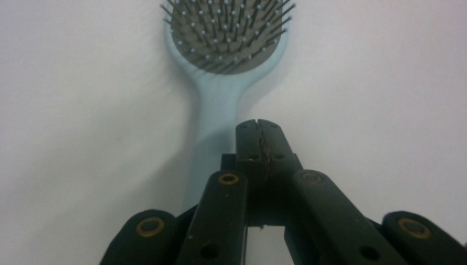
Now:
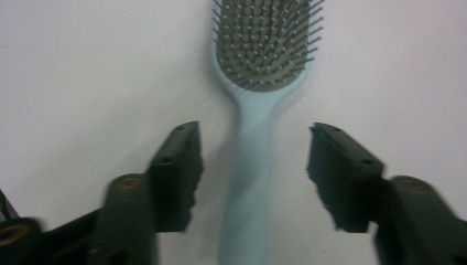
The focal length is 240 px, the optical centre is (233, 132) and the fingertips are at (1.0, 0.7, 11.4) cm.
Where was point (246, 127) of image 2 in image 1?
[206, 117]
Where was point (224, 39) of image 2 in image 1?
[180, 10]
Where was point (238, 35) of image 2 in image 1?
[195, 4]
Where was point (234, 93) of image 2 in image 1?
[192, 76]
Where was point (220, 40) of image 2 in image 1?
[176, 12]
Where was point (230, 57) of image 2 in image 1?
[187, 33]
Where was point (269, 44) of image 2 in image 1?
[231, 13]
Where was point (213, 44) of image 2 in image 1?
[167, 16]
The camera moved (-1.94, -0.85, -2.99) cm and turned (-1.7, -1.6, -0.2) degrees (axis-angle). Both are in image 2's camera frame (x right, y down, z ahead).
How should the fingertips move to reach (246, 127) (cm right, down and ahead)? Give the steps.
In image 1: (206, 117)
Lens distortion: small
Corrected for the turn = (206, 117) rotated by (1.7, 1.6, 0.2) degrees = (213, 110)
Disparity in x = 213 − 246 = -33 px
Pixels from centre = 213 − 233 = -20 px
Depth = (focal length × move right − pixels from centre × move ahead) ÷ disparity = (240 × (-1.94) − (-20) × (-2.99)) ÷ (-33) = (-465.6 − 59.8) ÷ (-33) = -525.4 ÷ (-33) = 15.9 cm
Right of the camera = (x − centre x) × depth ÷ focal length = (246 − 233) × 15.9 ÷ 240 = 0.9 cm
Down from the camera = (y − centre y) × depth ÷ focal length = (127 − 132) × 15.9 ÷ 240 = -0.3 cm
From the fingertips = (right, down, depth) − fingertips = (0.9, -0.3, 15.9) − (1.0, 0.7, 11.4) = (-0.1, -1.0, 4.5) cm
Between the fingers? no
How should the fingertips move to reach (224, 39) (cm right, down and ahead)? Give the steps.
In image 1: (180, 10)
Lens distortion: small
Corrected for the turn = (180, 10) rotated by (1.7, 1.6, 0.2) degrees = (187, 1)
Disparity in y = 1 − 39 = -38 px
Pixels from centre = 1 − 132 = -131 px
Depth = (focal length × move down − pixels from centre × move ahead) ÷ disparity = (240 × (-0.85) − (-131) × (-2.99)) ÷ (-38) = (-204 − 391.69) ÷ (-38) = -595.69 ÷ (-38) = 15.7 cm
Right of the camera = (x − centre x) × depth ÷ focal length = (224 − 233) × 15.7 ÷ 240 = -0.6 cm
Down from the camera = (y − centre y) × depth ÷ focal length = (39 − 132) × 15.7 ÷ 240 = -6.1 cm
From the fingertips = (right, down, depth) − fingertips = (-0.6, -6.1, 15.7) − (1.0, 0.7, 11.4) = (-1.6, -6.8, 4.3) cm
Between the fingers? no
